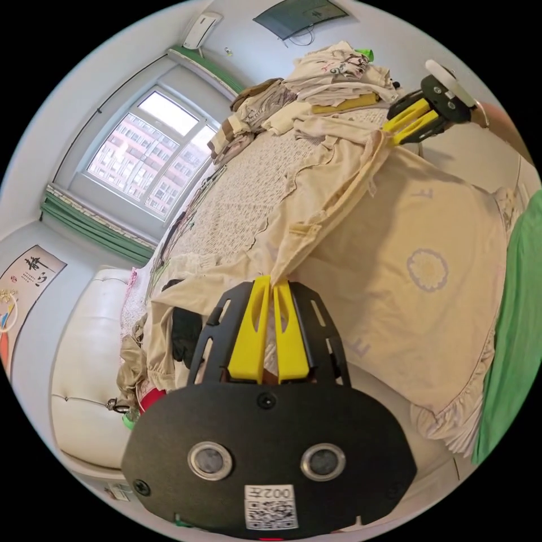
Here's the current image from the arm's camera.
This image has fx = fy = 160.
proximity winner the point at [219, 208] vs the point at [330, 246]	the point at [330, 246]
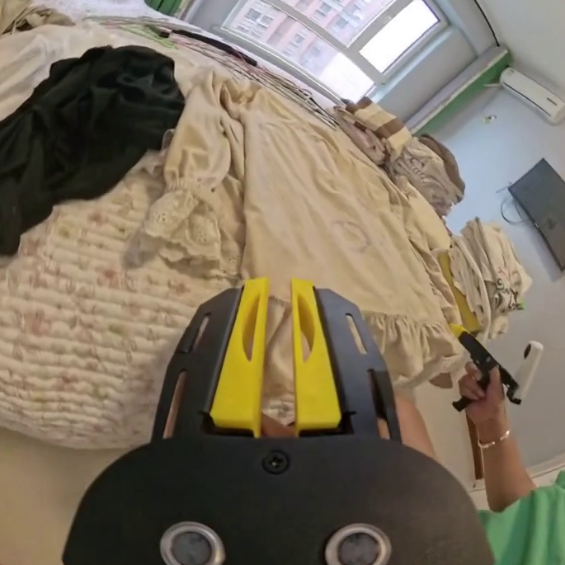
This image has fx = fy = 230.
proximity winner the point at [463, 156] vs the point at [138, 435]	the point at [138, 435]
